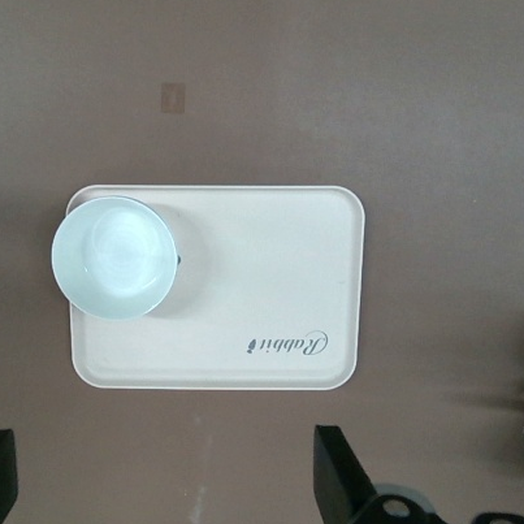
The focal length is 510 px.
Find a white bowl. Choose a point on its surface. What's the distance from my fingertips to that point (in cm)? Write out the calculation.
Where the fingertips would meet: pixel (167, 436), depth ≈ 16.4 cm
White bowl: pixel (112, 252), depth ≈ 51.4 cm
Ahead = object depth - fingertip depth = 51.4 - 16.4 = 35.0 cm
Right of the fingertips ≈ -7.8 cm
Down from the fingertips ≈ -5.6 cm
Total distance = √(ahead² + right² + down²) = √(35.0² + (-7.8)² + (-5.6)²) = 36.3 cm
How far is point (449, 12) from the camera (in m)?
0.488
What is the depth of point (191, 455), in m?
0.569
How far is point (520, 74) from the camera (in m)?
0.497
